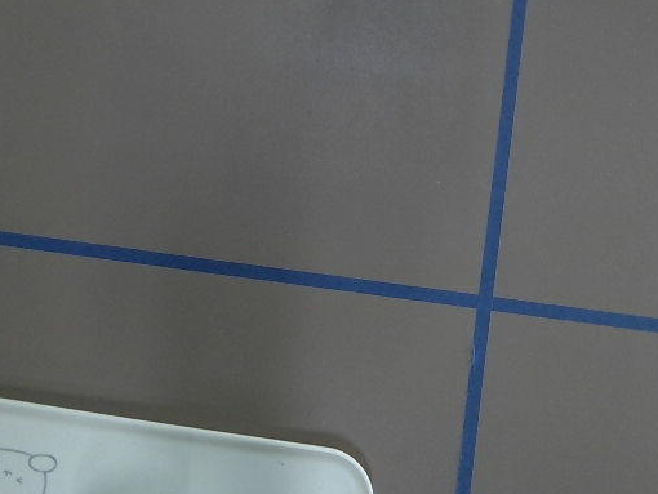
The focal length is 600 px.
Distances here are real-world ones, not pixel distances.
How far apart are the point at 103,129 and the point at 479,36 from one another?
285 millimetres

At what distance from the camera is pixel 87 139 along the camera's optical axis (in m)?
0.435

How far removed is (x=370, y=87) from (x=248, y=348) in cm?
21.1

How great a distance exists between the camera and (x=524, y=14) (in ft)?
1.475

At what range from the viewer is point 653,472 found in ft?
1.374

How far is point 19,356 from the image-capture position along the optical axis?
16.51 inches

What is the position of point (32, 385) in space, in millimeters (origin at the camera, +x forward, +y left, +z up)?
(418, 210, -98)

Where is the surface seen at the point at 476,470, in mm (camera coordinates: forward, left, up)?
(417, -104, -158)

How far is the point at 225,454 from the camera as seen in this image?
1.350ft

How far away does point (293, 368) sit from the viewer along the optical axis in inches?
16.61

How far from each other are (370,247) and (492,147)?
4.54 inches

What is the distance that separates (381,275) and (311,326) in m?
0.062

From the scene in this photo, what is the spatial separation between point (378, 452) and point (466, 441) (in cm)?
6.3

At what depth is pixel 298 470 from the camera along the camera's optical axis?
16.19 inches

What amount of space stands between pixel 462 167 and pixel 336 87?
0.360ft

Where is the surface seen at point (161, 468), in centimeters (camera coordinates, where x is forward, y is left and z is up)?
(41.0, 11.7, -15.5)

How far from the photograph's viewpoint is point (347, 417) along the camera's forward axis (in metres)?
0.419

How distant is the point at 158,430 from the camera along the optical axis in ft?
1.348
